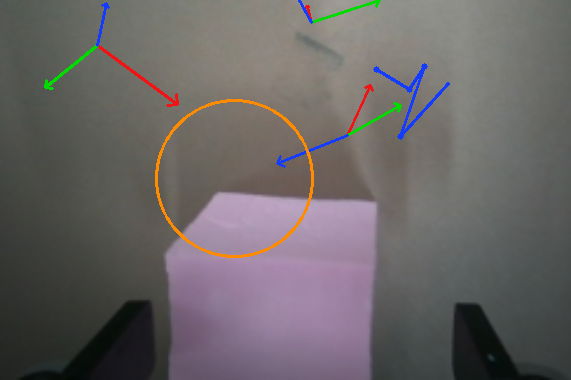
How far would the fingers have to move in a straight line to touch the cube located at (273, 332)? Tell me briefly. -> Right now, the cube located at (273, 332) is 0.02 metres from the gripper tips.
